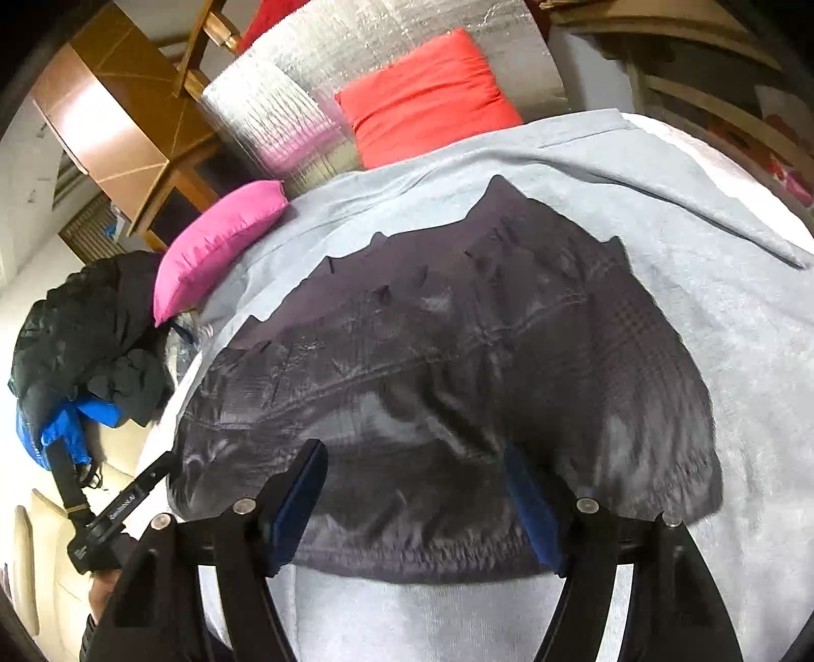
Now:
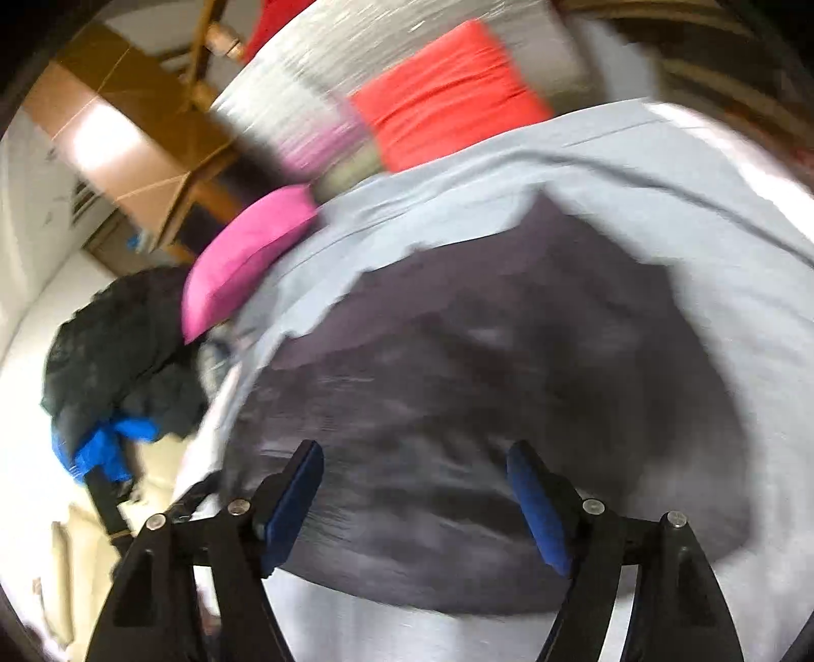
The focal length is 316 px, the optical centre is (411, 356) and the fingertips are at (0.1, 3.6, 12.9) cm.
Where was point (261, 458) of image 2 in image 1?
[219, 432]
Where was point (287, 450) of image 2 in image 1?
[244, 421]
